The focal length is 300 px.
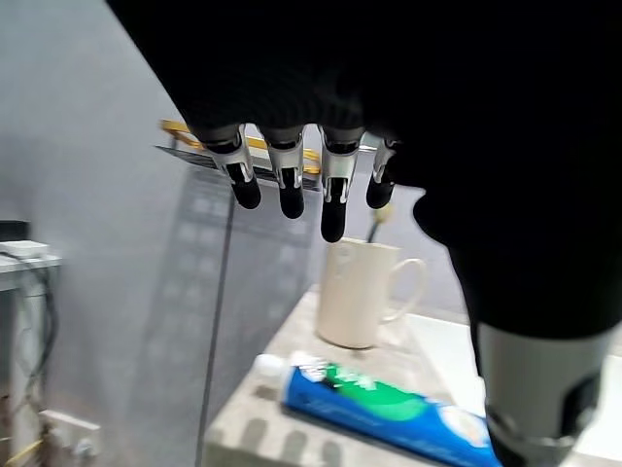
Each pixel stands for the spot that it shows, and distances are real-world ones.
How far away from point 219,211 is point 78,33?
520 mm

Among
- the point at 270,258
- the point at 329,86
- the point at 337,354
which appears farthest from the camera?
the point at 270,258

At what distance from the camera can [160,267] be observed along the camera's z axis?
2.225ft

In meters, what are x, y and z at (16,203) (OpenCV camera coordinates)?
(-0.700, -0.115, 0.706)

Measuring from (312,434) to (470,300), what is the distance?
6.45 inches

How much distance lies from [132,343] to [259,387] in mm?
586

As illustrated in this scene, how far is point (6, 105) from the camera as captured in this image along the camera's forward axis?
0.70 m

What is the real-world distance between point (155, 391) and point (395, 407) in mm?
671

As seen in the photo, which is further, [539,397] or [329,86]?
[539,397]

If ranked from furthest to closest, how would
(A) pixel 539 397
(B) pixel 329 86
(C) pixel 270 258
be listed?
(C) pixel 270 258 → (A) pixel 539 397 → (B) pixel 329 86

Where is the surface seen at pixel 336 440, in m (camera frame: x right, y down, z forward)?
(0.013, 0.122, 0.199)

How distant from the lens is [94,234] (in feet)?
2.27

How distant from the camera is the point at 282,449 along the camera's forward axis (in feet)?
0.62

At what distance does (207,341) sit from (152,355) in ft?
0.44

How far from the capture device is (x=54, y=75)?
0.69 meters

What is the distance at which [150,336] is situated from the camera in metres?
0.69

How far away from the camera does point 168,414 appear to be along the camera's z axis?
68.6 cm

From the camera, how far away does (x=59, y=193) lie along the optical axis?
2.278 feet

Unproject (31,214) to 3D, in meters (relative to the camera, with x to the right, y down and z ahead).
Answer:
(-0.659, -0.089, 0.703)

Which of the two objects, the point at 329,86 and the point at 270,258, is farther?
the point at 270,258

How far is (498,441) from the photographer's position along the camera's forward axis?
0.10 meters

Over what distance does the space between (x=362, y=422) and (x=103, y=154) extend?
2.531 ft

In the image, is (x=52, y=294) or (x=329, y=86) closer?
(x=329, y=86)
